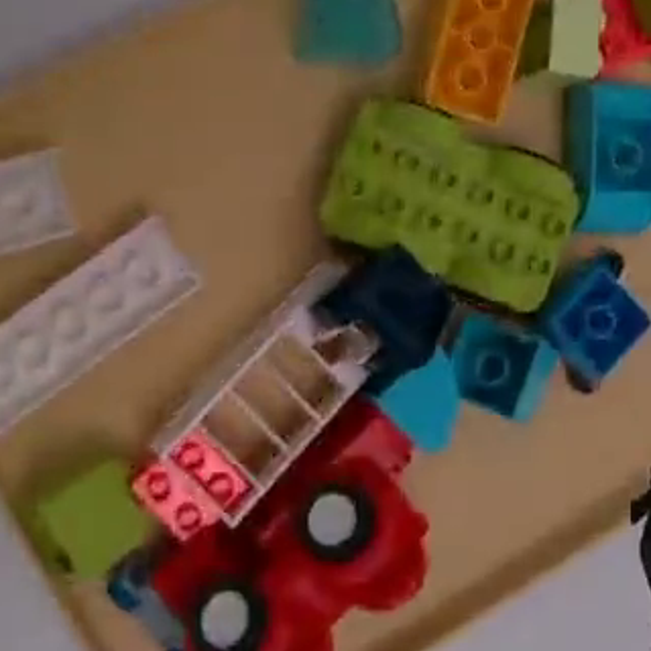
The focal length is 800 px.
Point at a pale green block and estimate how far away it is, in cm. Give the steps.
Position in the image: (562, 37)
Edges: (529, 30), (600, 40)
Size in the image = √((600 - 529)² + (40 - 30)²) = 72 px
True size ≈ 2.8 cm
Depth = focal length × true size / size in the image = 800 × 2.8 / 72 = 31.1 cm
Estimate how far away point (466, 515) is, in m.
0.333
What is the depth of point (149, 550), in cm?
29.6
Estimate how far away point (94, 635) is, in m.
0.305
